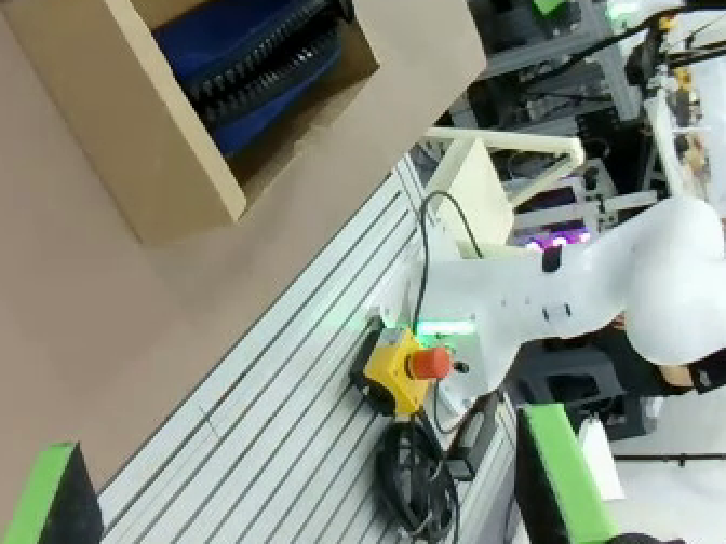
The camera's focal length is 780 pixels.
[request] How far does the point at (x=664, y=93) lie from the point of view of this shot? Answer in centimeters.
[reply] approx. 267.9 centimetres
[request] closer one? the point at (x=390, y=216) / the box at (x=128, y=113)
[reply] the box at (x=128, y=113)
[request] in the picture how much farther away the point at (x=668, y=469) is than the point at (x=351, y=430)
Answer in centimeters.
[reply] approx. 222.9 centimetres
[request] Determine whether the point at (x=500, y=115) is located at a distance greater than 100 centimetres from the camera. True or false?
[reply] true
[request] Which of the point at (x=621, y=292) and the point at (x=135, y=191) is at the front, depth-wise?
[reply] the point at (x=135, y=191)
[request] How long would a straight line from the box at (x=128, y=113) to the point at (x=135, y=191) be? Answer in centimeters.
[reply] approx. 5.4 centimetres
[request] camera to the pouch at (x=258, y=59) distance pls
Answer in centimeters.
[reply] approx. 48.0 centimetres
[request] what is distance between the pouch at (x=258, y=59) and the point at (x=668, y=469)
Answer in centimeters.
[reply] approx. 315.5 centimetres
